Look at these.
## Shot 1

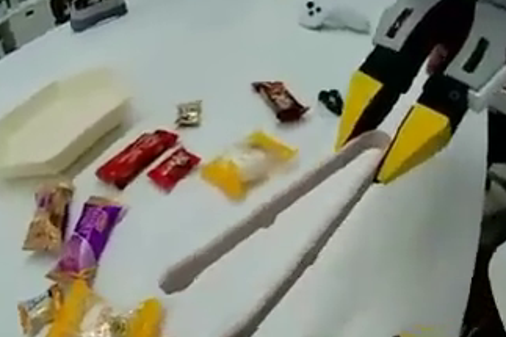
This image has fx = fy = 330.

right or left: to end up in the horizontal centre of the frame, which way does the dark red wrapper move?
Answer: right
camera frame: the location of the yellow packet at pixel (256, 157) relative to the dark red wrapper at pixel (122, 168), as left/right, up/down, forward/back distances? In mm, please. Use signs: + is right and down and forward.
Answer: 123, -7, -5
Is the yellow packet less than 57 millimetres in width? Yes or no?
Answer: Yes
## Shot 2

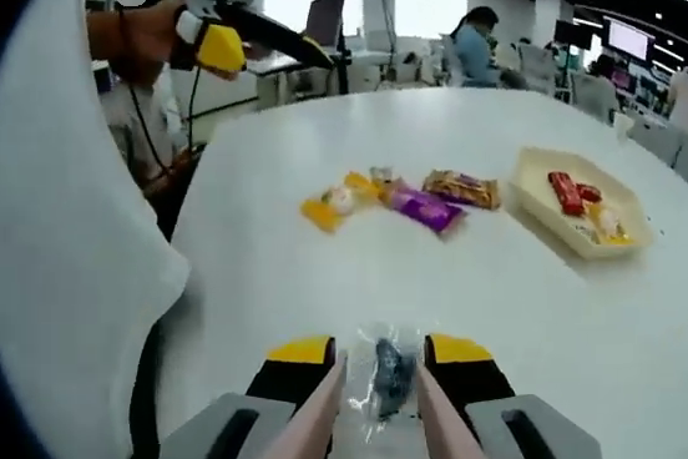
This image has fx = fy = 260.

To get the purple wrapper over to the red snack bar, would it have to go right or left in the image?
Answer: right
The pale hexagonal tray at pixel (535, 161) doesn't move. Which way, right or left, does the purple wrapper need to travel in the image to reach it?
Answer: right
